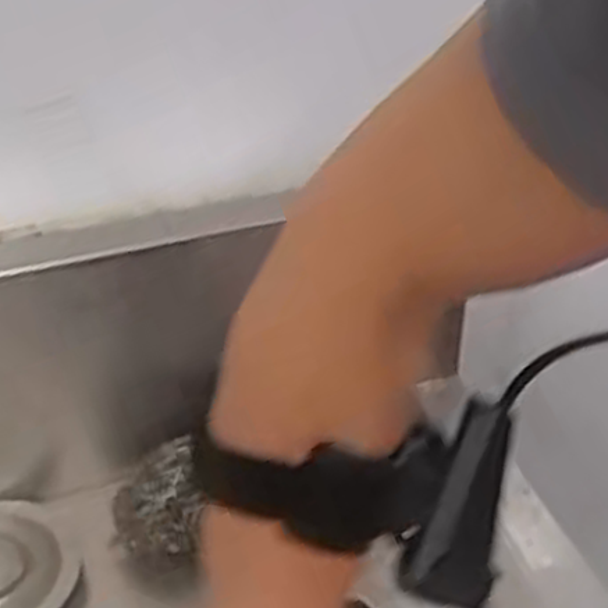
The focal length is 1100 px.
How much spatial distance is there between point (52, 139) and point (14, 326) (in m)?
0.089

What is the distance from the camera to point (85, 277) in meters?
0.511

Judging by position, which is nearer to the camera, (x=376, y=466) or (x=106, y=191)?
(x=376, y=466)

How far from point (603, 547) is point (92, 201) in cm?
62.8

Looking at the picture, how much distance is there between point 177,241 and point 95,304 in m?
0.049

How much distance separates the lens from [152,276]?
524 millimetres

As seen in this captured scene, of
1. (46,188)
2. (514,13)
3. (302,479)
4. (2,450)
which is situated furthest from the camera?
(2,450)

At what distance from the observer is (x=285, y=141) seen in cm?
55.1

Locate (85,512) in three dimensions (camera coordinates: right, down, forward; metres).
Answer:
(-0.113, 0.108, 0.580)

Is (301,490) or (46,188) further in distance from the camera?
(46,188)

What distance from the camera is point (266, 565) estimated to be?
38.6cm

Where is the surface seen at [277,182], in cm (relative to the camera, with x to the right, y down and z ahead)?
(-1.4, -6.2, 56.6)

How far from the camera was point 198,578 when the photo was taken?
21.75 inches

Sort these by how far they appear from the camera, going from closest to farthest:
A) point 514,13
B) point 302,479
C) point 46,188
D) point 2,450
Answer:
1. point 514,13
2. point 302,479
3. point 46,188
4. point 2,450

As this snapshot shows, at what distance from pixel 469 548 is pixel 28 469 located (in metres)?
0.279

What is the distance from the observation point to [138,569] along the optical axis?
0.549 m

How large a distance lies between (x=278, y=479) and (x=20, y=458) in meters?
0.257

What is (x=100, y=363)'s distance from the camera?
54.8 centimetres

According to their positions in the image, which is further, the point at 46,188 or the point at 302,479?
the point at 46,188

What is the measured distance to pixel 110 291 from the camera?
0.522 meters

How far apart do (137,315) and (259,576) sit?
18.4 cm

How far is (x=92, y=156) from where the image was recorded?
50.7cm

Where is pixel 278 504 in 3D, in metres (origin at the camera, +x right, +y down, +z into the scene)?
(-0.008, 0.065, 0.360)
